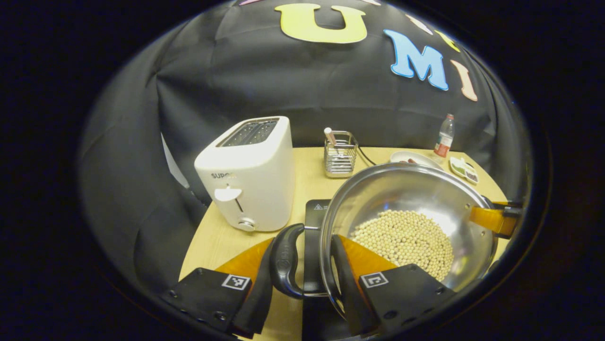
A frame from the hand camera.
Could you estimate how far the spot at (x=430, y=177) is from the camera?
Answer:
0.188m
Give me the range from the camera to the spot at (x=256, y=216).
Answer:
0.228m
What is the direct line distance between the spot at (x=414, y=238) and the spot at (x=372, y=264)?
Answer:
0.147m
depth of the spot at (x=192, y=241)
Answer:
0.230m
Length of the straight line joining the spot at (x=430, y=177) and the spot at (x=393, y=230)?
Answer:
0.123m
